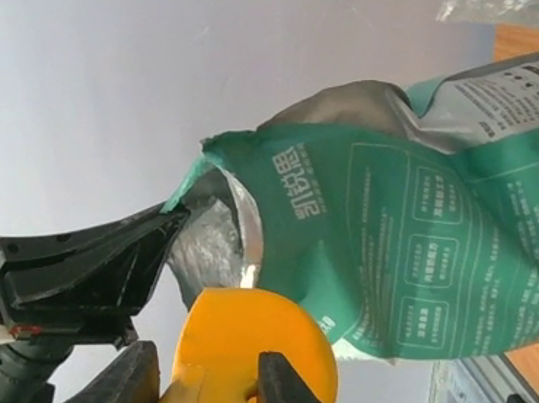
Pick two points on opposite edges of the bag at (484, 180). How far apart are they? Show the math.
True size ~ 16.1 cm
Endpoints: (467, 73), (511, 348)
Apparent size = sqrt((511 - 467)**2 + (348 - 73)**2) = 278 px
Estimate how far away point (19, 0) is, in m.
0.65
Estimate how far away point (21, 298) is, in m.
0.37
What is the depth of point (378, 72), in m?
0.73
